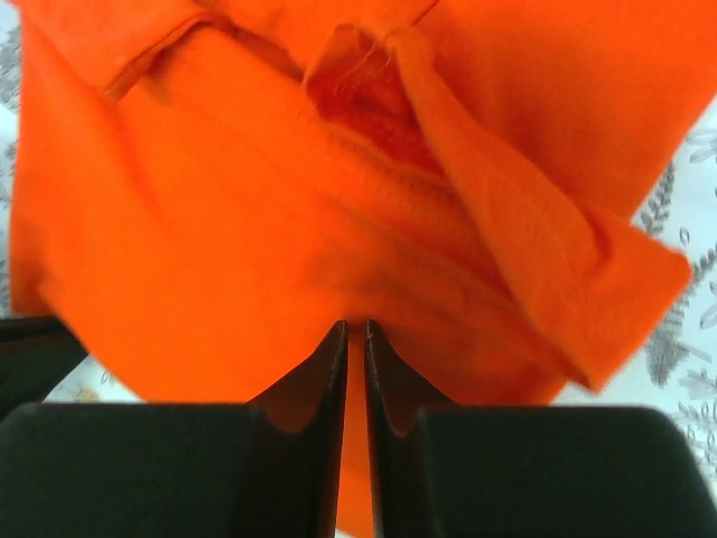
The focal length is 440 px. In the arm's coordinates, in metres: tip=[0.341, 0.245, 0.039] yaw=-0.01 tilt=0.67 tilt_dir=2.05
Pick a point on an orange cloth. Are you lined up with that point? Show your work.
Orange cloth: at (454, 170)
Spot straight below the gripper: (360, 324)
Gap right in the picture ≈ 0.031 m
Gap up in the picture ≈ 0.053 m
Picture right, in the arm's axes = (cos(yaw), sin(yaw)) = (cos(-0.01), sin(-0.01)) = (1.000, -0.010)
Picture up, in the arm's axes = (-sin(yaw), cos(yaw)) = (0.010, 1.000)
Move = gap right × picture right + gap up × picture up = 0.031 × (1.000, -0.010) + 0.053 × (0.010, 1.000) = (0.032, 0.053) m
Target = tip + move = (0.341, 0.245) + (0.032, 0.053) = (0.373, 0.298) m
Distance to move = √(0.032² + 0.053²) = 0.062 m
Lined up (within 0.02 m)? 0.062 ≥ 0.02, so no
